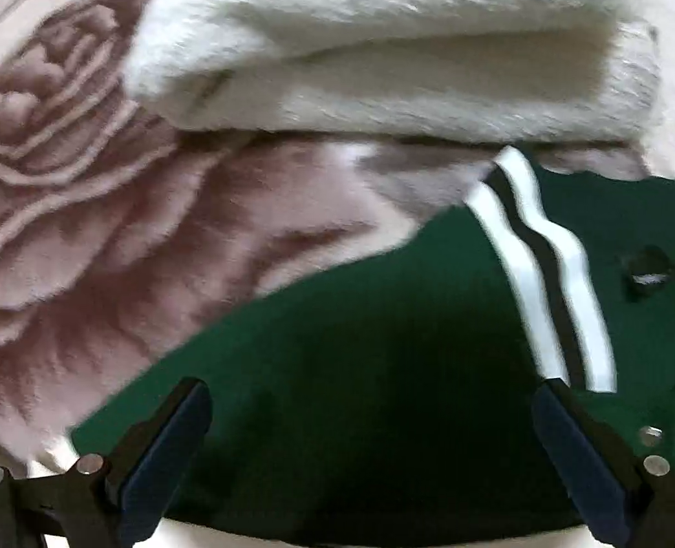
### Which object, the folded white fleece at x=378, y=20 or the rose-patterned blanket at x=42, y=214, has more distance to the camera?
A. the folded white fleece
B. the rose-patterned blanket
B

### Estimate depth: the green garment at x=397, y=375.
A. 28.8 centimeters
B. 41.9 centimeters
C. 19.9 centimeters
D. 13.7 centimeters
D

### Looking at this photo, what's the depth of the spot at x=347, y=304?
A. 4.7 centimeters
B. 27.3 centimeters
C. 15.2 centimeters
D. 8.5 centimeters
C

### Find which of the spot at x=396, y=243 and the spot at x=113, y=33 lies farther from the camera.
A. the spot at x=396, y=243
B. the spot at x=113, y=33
B

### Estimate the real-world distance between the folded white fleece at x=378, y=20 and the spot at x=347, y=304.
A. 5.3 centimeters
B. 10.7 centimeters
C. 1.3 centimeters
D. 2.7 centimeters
B

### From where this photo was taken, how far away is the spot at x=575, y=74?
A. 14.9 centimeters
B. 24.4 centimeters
A

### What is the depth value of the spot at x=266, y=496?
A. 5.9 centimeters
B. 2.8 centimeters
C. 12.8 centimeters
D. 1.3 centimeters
C

